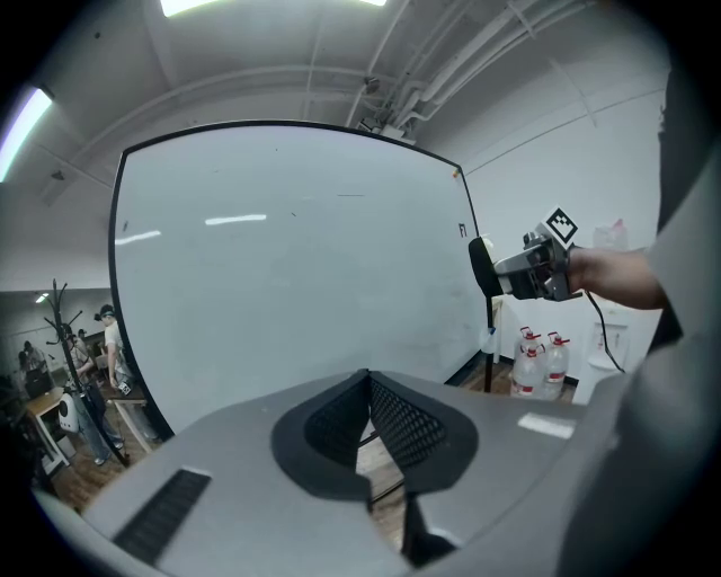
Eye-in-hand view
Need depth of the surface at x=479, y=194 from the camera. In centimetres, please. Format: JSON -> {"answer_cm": 149.3}
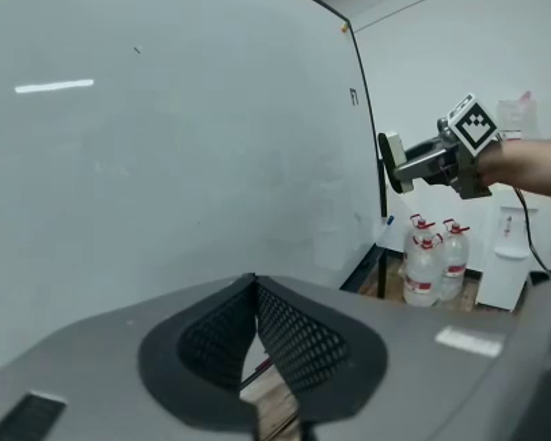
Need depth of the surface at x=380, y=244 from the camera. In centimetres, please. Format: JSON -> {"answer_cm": 81.8}
